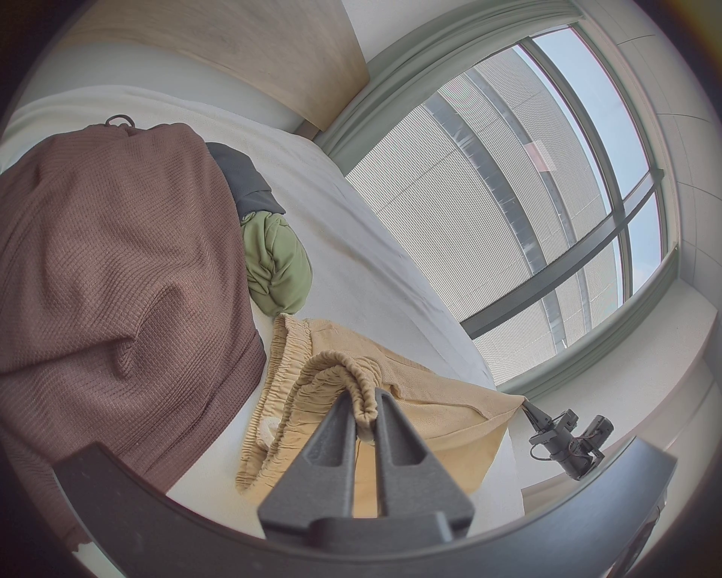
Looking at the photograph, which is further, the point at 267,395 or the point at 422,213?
the point at 422,213

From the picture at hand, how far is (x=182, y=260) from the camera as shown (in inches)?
3.98

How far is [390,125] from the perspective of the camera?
81.4cm

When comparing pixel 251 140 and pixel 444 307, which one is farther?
pixel 444 307

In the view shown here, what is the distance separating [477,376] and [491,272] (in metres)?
0.750

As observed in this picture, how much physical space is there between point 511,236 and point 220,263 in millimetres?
1469

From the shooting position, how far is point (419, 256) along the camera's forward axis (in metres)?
1.252

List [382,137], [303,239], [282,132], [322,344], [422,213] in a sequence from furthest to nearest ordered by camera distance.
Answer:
[422,213] > [382,137] > [282,132] > [303,239] > [322,344]

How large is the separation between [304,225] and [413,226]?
97.4 cm

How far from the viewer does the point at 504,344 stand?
1.299 meters

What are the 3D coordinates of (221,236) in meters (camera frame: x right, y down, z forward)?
(-0.124, -0.047, 0.147)

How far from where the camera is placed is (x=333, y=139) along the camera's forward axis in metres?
0.877

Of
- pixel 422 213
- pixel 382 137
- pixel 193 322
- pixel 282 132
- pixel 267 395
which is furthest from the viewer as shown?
pixel 422 213

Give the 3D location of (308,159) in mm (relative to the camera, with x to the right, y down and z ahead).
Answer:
(-189, -466, 608)

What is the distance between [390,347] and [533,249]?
137.7 cm

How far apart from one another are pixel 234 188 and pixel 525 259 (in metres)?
1.587

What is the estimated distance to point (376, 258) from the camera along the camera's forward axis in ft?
1.773

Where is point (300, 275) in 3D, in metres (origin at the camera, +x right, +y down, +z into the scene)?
(-0.066, -0.015, 0.209)

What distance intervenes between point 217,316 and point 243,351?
0.128 ft

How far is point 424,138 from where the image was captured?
917 millimetres

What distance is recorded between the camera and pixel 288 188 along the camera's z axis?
1.192 ft

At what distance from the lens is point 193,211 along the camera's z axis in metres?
0.119

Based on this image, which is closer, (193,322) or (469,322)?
(193,322)
